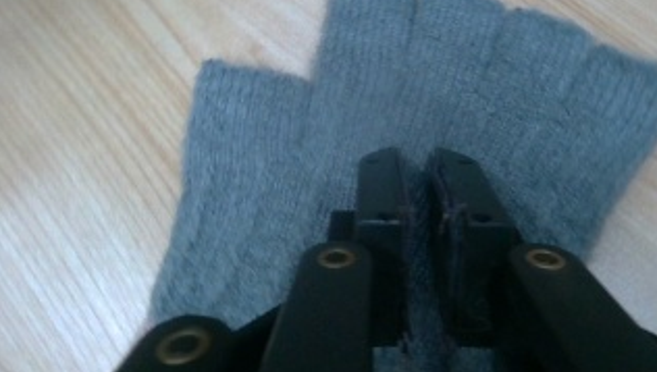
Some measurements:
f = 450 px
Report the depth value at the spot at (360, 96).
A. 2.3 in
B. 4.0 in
B
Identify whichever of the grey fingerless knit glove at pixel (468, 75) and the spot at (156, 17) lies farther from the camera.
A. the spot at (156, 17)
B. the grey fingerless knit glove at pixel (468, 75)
A
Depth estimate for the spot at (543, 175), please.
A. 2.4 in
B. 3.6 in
B
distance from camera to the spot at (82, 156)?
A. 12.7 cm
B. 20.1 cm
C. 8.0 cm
A
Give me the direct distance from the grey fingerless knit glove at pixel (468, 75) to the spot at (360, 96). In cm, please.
2.5 cm
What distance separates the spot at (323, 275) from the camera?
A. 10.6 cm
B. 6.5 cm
B
